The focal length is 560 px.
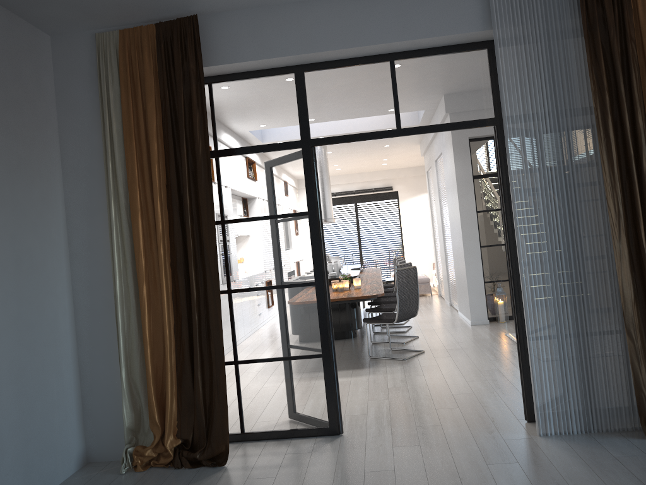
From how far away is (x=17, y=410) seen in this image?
330cm

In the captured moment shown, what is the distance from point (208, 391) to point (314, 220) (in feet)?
4.55

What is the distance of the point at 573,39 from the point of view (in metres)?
3.69

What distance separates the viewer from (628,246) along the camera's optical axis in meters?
3.54

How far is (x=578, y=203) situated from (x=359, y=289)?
341 centimetres

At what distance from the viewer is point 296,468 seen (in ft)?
11.5

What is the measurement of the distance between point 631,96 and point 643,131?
23 centimetres

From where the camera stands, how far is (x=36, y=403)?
3.48 m

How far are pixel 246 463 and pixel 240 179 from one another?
196 centimetres

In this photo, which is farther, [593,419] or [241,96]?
[241,96]

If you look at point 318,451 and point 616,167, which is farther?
point 318,451

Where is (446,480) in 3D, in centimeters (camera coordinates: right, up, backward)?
(69, -141, -313)

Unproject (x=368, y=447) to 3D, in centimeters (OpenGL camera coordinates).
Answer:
(30, -147, -374)

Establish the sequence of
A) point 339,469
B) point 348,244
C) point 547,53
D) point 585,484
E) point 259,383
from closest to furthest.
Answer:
point 585,484
point 339,469
point 547,53
point 259,383
point 348,244

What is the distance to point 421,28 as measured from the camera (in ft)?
12.5

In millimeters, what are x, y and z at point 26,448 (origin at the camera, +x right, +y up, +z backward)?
(-1771, -1319, -3345)

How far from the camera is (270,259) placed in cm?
410

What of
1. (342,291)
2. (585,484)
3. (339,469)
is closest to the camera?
(585,484)

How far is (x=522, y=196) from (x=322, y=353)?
69.3 inches

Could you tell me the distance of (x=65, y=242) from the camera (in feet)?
13.1

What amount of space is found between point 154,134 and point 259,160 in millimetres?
759

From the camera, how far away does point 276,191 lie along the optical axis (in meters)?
4.11

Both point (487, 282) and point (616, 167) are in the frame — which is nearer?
point (616, 167)
